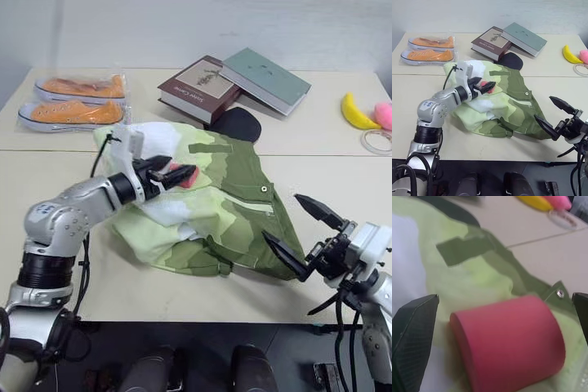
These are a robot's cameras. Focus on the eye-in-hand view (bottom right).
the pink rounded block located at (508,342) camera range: 3.6 in.
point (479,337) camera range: 3.5 in.
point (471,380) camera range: 3.5 in.
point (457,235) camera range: 6.8 in.
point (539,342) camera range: 3.9 in.
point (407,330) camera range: 2.5 in.
